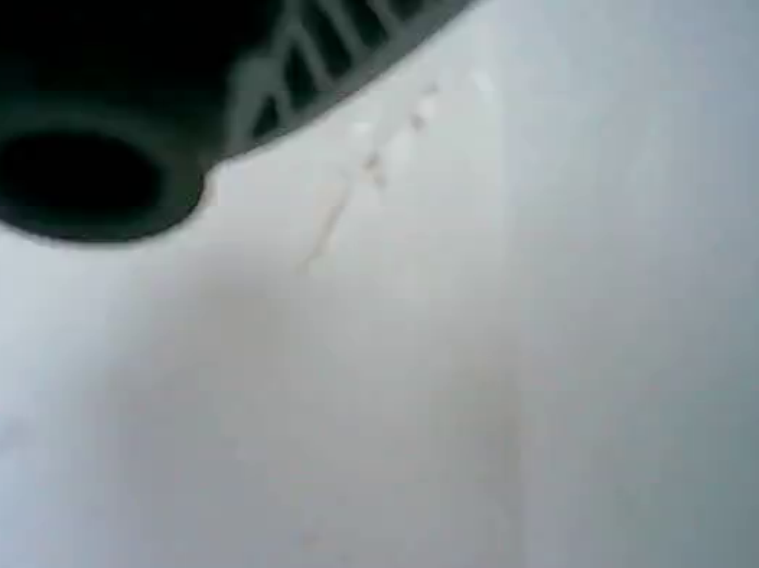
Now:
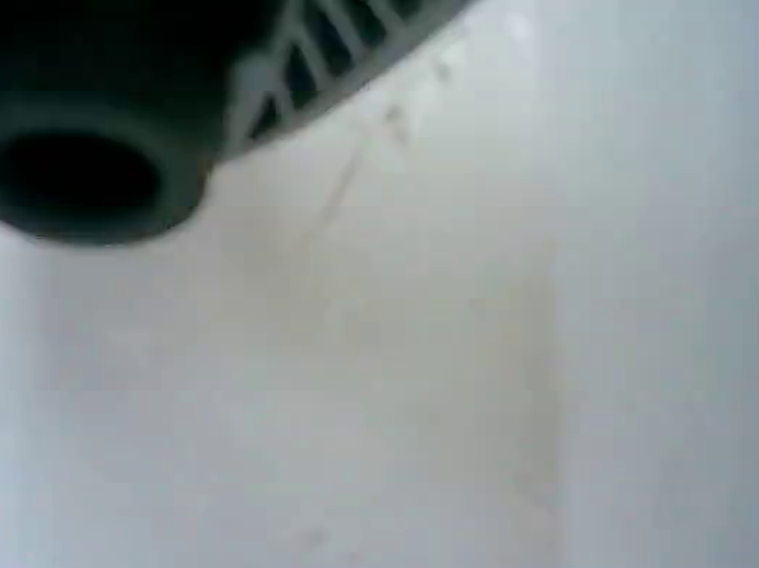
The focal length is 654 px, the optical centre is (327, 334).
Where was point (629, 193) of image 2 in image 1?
[589, 197]
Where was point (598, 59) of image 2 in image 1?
[557, 77]
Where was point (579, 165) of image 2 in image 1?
[542, 172]
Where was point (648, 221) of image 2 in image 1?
[606, 221]
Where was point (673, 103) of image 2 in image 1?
[626, 114]
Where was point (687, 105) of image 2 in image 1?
[639, 117]
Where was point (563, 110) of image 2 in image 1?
[527, 123]
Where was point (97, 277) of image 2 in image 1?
[113, 279]
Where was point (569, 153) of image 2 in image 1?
[533, 161]
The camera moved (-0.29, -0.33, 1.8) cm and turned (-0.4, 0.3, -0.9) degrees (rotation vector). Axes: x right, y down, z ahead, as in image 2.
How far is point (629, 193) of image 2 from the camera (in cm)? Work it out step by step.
In image 1: (589, 197)
Lens distortion: small
Without the rotation = (589, 197) rotated by (0.4, -0.3, 0.9) degrees = (588, 197)
Parallax in x = 588 − 629 = -41 px
Pixels from centre = 588 − 327 = 261 px
Depth = (focal length × move right − pixels from centre × move ahead) / parallax = (654 × (-0.29) − 261 × 1.8) / (-41) = (-189.66 − 469.8) / (-41) = -659.46 / (-41) = 16.1 cm
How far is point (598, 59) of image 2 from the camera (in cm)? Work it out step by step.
In image 1: (557, 77)
Lens distortion: small
Without the rotation = (557, 77) rotated by (0.4, -0.3, 0.9) degrees = (558, 76)
Parallax in x = 558 − 598 = -40 px
Pixels from centre = 558 − 327 = 231 px
Depth = (focal length × move right − pixels from centre × move ahead) / parallax = (654 × (-0.29) − 231 × 1.8) / (-40) = (-189.66 − 415.8) / (-40) = -605.46 / (-40) = 15.1 cm
